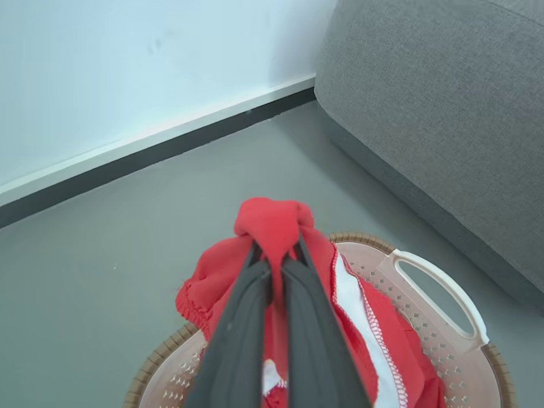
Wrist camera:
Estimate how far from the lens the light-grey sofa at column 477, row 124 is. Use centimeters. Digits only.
28.8

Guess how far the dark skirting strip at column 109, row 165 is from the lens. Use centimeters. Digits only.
45.3

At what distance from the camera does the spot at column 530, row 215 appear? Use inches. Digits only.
11.0

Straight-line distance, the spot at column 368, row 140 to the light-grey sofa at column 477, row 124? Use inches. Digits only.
5.8

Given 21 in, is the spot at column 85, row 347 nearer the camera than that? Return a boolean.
True

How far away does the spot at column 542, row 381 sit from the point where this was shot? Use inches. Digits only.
13.2

